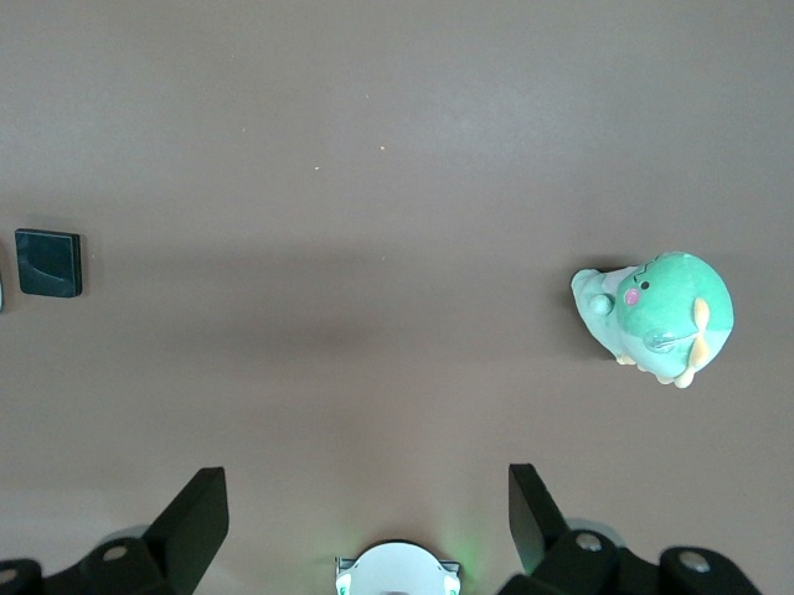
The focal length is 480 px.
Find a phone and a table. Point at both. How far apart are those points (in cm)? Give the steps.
Phone: pixel (49, 263), depth ≈ 60.6 cm
Table: pixel (370, 496), depth ≈ 69.9 cm
Gap across the image ≈ 52.4 cm
Depth gap = 69.9 - 60.6 = 9.3 cm
Total distance = √(gap across the image² + depth gap²) = √(52.4² + 9.3²) = 53.2 cm
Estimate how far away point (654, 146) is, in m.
0.571
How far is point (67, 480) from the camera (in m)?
0.703
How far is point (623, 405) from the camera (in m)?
0.655
